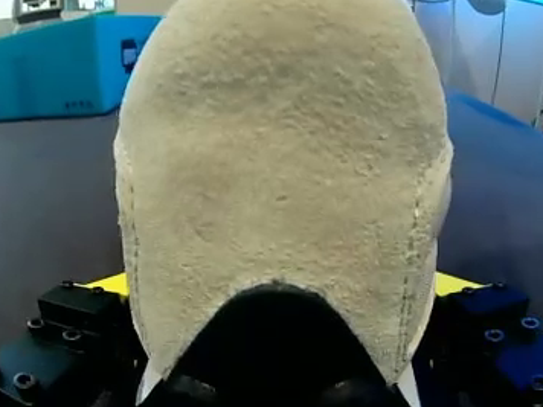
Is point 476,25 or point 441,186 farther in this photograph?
point 476,25

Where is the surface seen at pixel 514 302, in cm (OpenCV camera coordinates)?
(6.3, 3.0, 6.5)

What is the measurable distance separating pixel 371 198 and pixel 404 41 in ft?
0.095

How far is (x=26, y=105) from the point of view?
381 millimetres

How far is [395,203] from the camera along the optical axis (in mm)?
53

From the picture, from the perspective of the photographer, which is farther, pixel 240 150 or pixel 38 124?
pixel 38 124

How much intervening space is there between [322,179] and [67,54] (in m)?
0.455

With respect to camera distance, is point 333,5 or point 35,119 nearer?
point 333,5

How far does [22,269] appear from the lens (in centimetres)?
14.4

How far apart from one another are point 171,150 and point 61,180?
0.245 m

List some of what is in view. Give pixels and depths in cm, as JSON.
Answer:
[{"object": "shoe", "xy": [281, 108], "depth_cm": 5.0}]

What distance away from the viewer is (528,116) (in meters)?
2.000

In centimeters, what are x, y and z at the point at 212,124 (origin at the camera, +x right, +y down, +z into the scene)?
(-1.0, -1.3, 5.1)

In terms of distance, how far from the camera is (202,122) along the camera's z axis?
5.1 cm

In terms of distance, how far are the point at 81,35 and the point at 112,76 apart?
81mm

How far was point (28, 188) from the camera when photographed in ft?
0.727

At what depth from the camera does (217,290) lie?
53 mm

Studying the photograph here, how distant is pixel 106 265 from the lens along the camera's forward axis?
0.518ft
